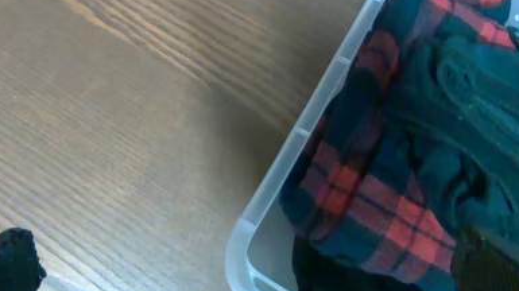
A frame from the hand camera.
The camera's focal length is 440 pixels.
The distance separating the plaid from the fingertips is sixteen centimetres.
